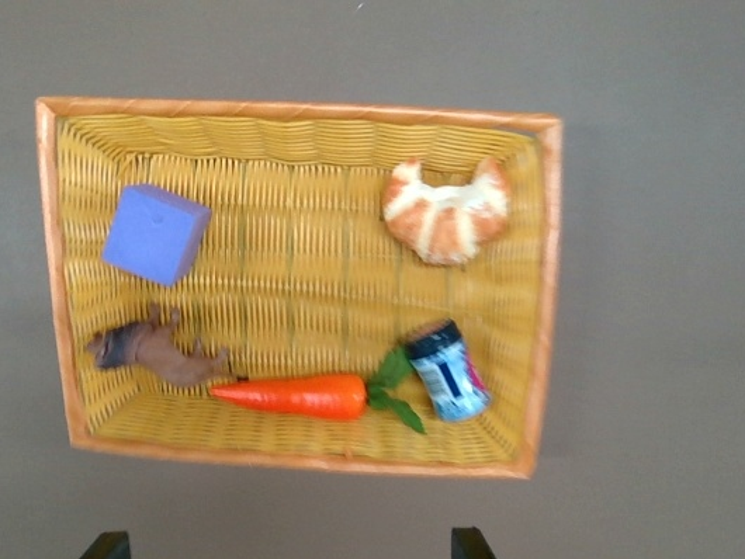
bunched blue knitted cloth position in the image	no bunched blue knitted cloth in view
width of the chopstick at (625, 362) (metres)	chopstick not found
width across the yellow basket at (543, 283) (metres)	0.397
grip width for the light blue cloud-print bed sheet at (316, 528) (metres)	can't see any light blue cloud-print bed sheet
